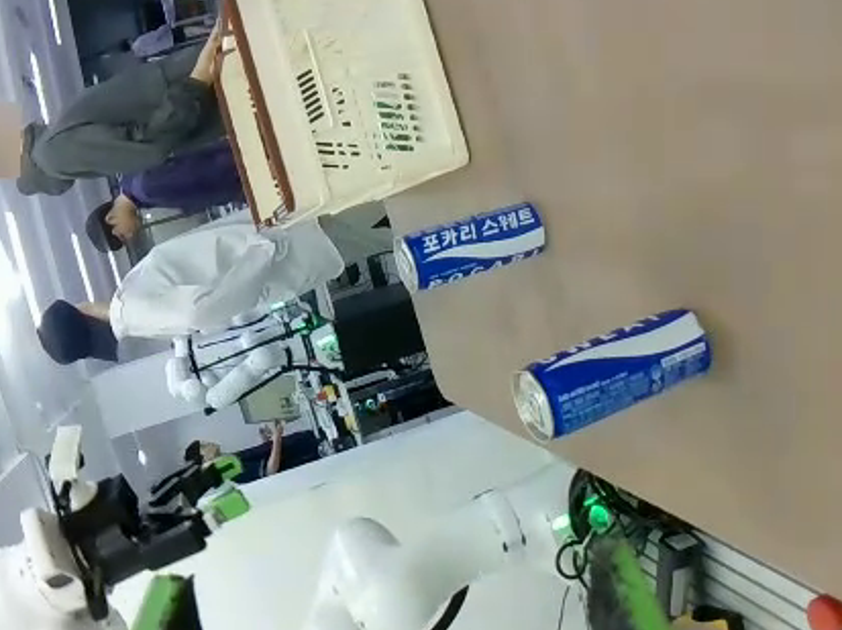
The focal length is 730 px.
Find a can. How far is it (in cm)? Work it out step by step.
Position in the image: (469, 245)
Opposite edges: (399, 267), (544, 226)
Size in pixels = √((544 - 399)² + (267 - 226)²) = 151 px
Actual size ≈ 13.9 cm
Distance from the camera = focal length · actual size / size in pixels = 730 · 13.9 / 151 = 67.2 cm
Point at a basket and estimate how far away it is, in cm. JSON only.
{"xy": [345, 96], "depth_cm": 71.6}
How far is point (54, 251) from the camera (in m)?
5.173
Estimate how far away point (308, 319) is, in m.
3.248
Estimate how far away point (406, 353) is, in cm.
352.3
